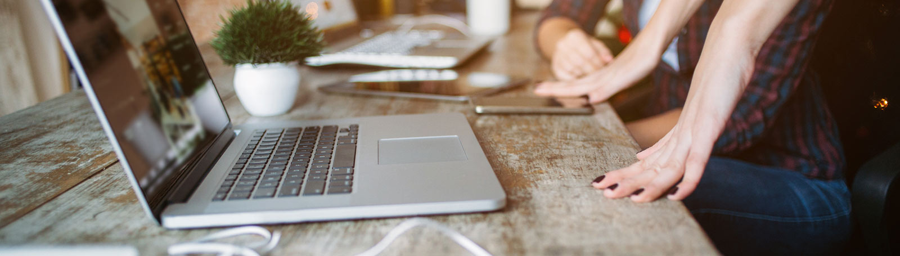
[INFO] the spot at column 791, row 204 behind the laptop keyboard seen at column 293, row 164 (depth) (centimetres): 15.3
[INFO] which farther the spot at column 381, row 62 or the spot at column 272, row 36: spot at column 381, row 62
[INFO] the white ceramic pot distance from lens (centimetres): 71.0
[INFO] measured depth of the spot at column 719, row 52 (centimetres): 57.6
